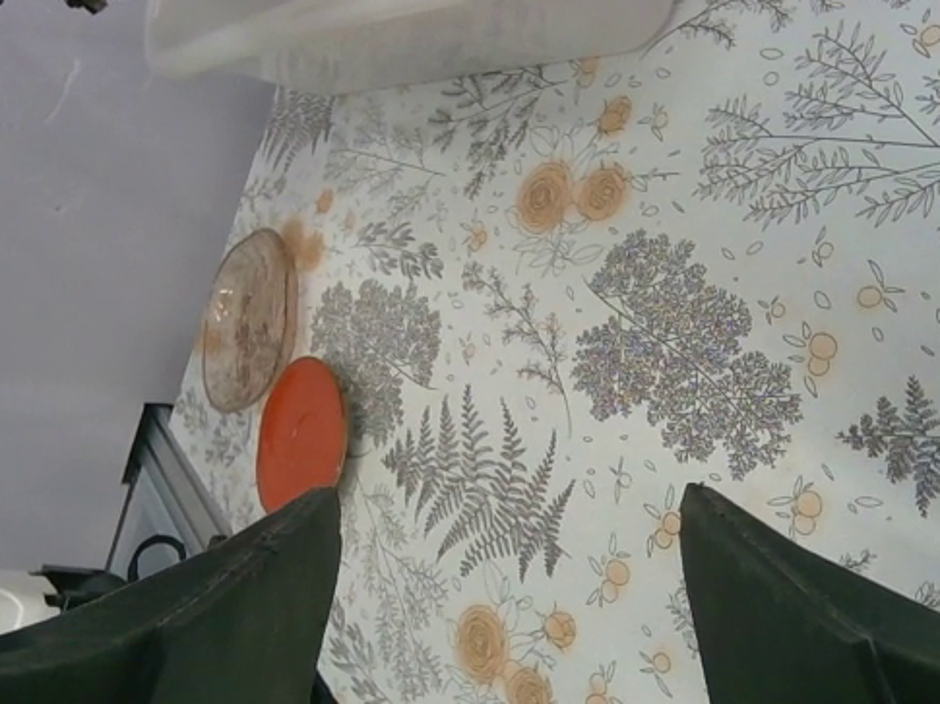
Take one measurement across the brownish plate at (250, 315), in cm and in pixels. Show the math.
Real size ≈ 14.0 cm
Edge pixels: (243, 407), (255, 233)
Apparent size = √((255 − 243)² + (407 − 233)²) = 174 px
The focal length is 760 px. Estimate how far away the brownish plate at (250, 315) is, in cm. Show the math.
Depth = focal length × real size ÷ apparent size = 760 × 14.0 ÷ 174 = 61.1 cm
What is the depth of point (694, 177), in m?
0.339
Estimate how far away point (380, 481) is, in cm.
47.8
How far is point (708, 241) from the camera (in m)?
0.330
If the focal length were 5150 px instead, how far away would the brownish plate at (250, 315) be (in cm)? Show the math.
Depth = focal length × real size ÷ apparent size = 5150 × 14.0 ÷ 174 = 414.4 cm
